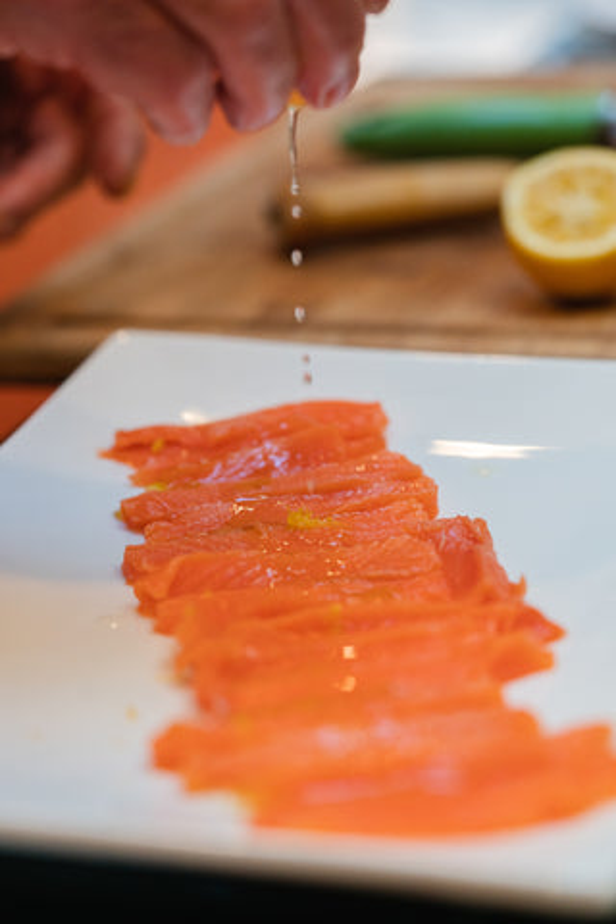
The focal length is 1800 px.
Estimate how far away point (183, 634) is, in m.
0.496
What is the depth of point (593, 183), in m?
0.688
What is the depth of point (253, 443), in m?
0.581
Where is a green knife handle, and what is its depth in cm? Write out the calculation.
Position in the image: (482, 126)
Edges: (341, 137), (605, 116)
Apparent size = sqrt((605 - 341)^2 + (137 - 116)^2) = 265 px
True size: about 12.0 cm
Distance = focal length * true size / apparent size = 1800 * 12.0 / 265 = 81.5 cm
